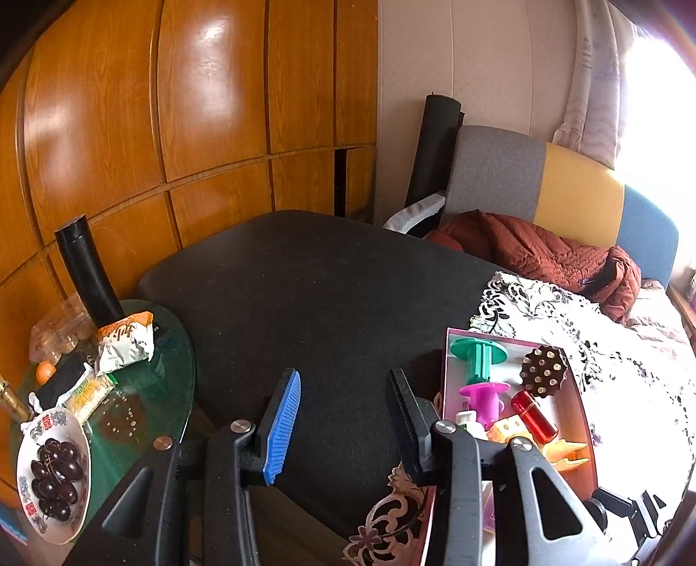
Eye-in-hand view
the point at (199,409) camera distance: 27 cm.
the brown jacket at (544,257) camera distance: 63 cm.
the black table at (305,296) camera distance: 43 cm.
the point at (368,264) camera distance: 51 cm.
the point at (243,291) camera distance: 44 cm.
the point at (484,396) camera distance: 23 cm.
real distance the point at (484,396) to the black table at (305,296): 30 cm.
